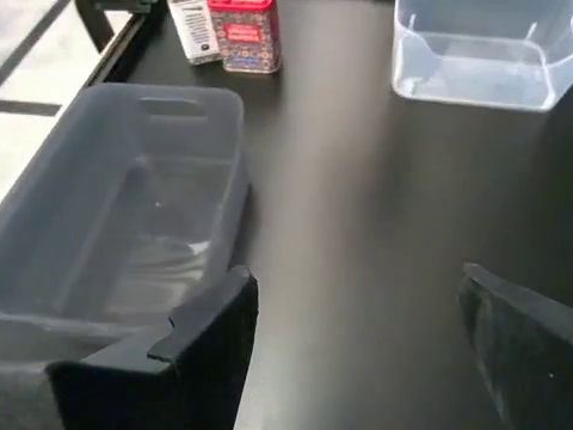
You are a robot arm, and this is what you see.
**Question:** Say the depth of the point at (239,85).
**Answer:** 46.0 cm

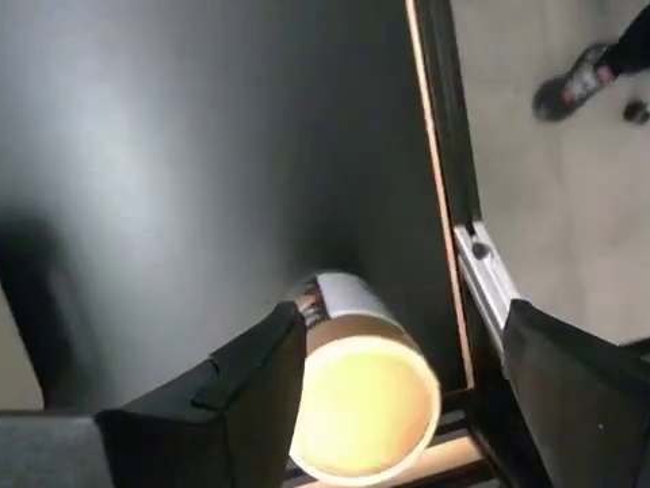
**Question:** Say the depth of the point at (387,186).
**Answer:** 25.7 cm

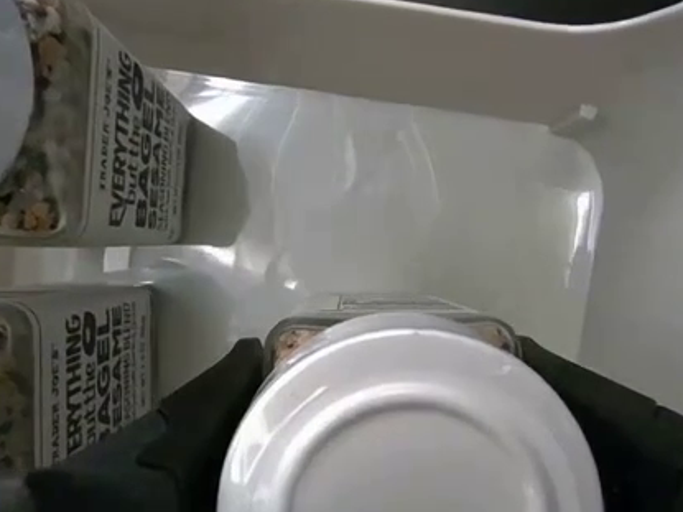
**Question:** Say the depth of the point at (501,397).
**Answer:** 6.6 cm

